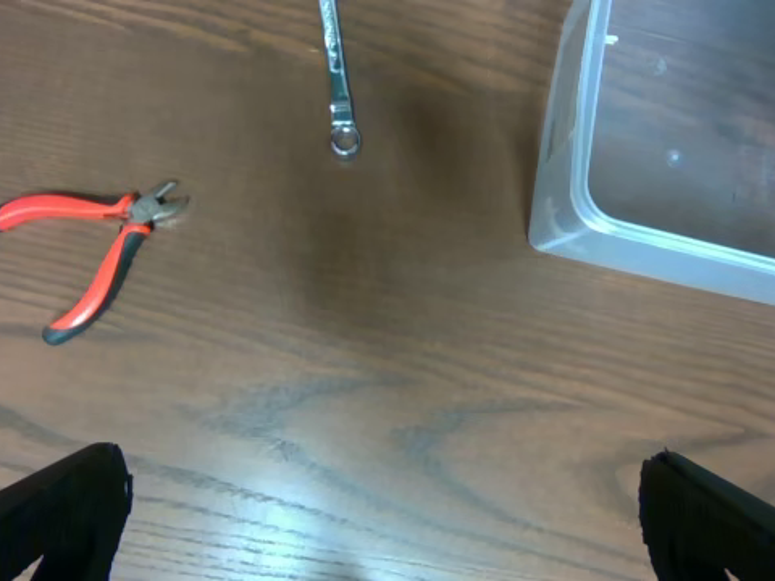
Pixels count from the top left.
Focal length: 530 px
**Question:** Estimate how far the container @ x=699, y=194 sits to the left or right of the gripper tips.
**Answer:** right by 19.8 cm

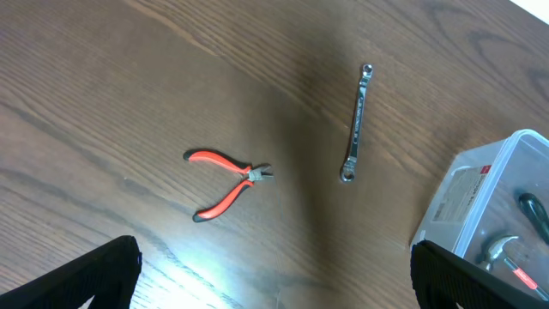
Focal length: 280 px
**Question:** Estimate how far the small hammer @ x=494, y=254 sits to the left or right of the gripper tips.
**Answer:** right by 29.1 cm

